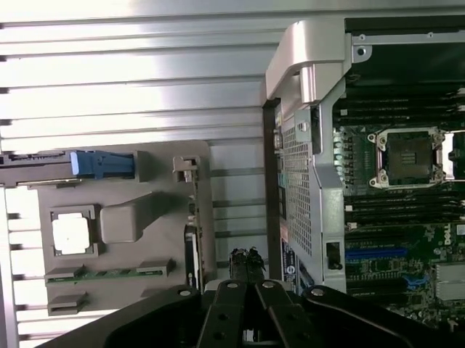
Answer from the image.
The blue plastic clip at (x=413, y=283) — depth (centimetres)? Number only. 35.1
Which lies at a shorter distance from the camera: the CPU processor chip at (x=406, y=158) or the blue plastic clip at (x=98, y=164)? blue plastic clip
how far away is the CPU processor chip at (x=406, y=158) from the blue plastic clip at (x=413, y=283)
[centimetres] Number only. 15.5
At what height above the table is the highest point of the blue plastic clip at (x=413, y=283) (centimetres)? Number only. 2.7
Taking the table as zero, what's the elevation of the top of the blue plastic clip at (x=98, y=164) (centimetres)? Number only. 16.6
